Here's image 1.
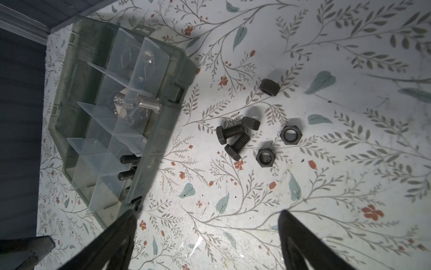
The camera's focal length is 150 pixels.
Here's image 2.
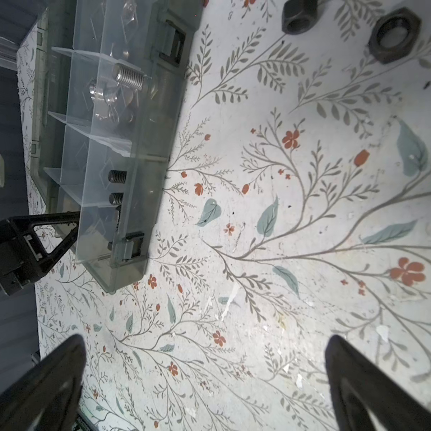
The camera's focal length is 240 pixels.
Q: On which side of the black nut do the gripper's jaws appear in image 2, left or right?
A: Left.
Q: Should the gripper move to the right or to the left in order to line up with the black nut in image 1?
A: Right.
